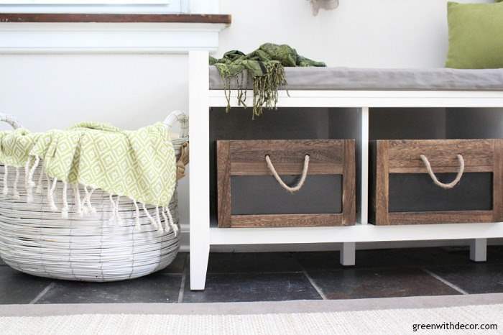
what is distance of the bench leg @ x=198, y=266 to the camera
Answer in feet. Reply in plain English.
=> Its depth is about 5.9 ft.
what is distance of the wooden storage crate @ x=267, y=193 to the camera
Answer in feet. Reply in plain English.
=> Its depth is about 5.9 ft.
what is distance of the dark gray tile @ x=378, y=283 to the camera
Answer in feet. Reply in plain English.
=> Its depth is about 6.1 ft.
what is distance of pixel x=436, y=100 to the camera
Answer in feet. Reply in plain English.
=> Its depth is about 6.1 ft.
